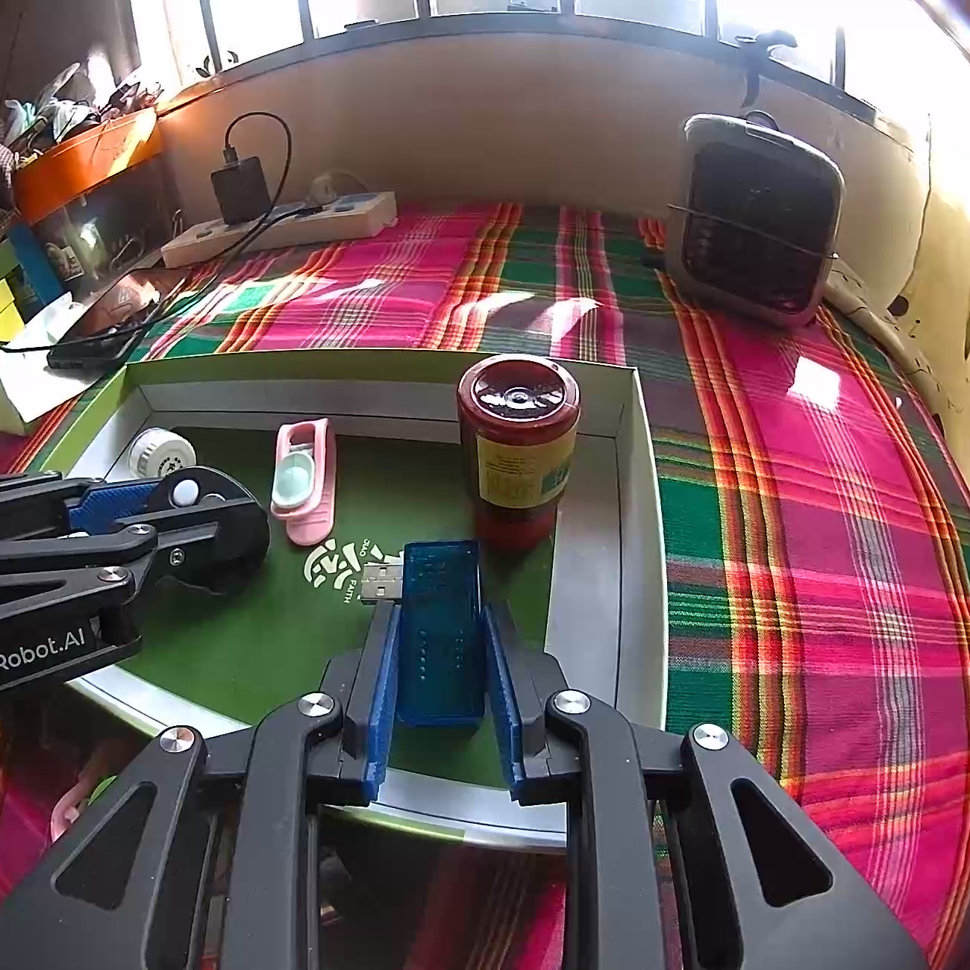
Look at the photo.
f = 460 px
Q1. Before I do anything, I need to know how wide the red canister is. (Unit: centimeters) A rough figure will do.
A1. 3

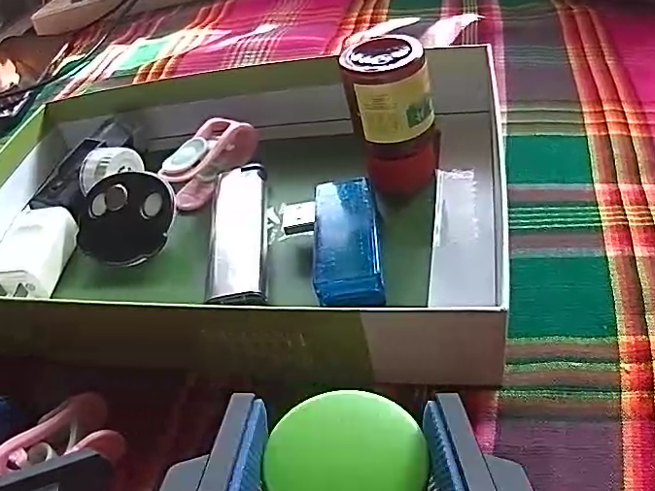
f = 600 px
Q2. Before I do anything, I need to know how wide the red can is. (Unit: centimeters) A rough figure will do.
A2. 3

